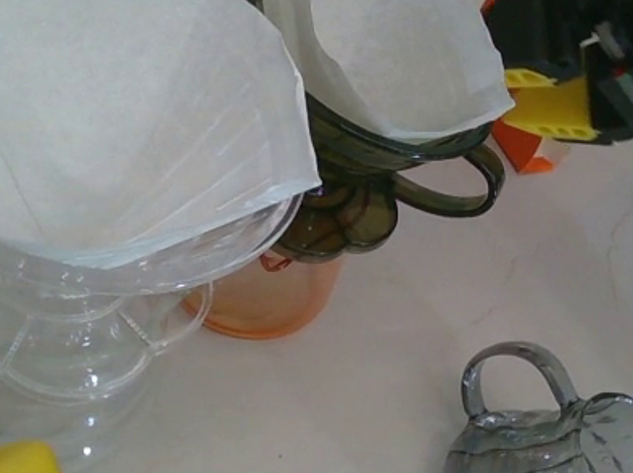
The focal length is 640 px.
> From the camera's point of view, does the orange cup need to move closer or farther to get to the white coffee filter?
Closer
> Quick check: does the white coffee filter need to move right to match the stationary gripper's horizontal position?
Yes
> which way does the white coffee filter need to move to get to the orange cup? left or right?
Right
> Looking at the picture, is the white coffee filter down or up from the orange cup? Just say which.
Up
